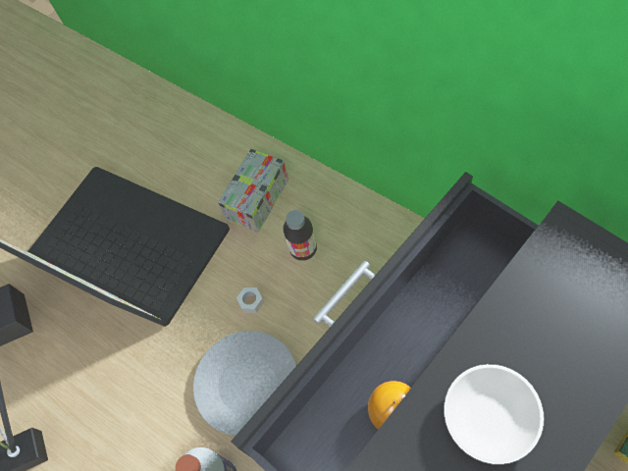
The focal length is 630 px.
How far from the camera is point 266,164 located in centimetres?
114.2

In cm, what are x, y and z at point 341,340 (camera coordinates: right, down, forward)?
(3.4, 12.6, 75.7)

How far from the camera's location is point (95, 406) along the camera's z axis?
1044 millimetres

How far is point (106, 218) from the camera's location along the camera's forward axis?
1191 millimetres

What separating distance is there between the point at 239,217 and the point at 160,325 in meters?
0.232

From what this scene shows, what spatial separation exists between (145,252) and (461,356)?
2.158ft

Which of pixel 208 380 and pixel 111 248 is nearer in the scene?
pixel 208 380

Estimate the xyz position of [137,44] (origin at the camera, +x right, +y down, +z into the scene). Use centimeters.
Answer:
(-43.5, -47.2, 157.9)

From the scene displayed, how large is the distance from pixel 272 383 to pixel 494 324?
438mm

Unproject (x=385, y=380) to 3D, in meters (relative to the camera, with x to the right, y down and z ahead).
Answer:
(0.090, 0.183, 0.794)

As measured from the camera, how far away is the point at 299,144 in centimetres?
147.7

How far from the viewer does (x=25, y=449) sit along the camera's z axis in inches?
38.96

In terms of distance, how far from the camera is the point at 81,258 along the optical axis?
1.158 m

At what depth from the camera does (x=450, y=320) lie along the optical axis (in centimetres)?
82.0

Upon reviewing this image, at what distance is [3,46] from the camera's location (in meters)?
1.440

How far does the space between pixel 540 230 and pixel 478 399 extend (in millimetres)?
226

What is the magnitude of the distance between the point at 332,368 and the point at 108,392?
0.454m

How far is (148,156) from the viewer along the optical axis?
1262mm

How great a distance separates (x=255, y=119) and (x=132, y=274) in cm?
54.5
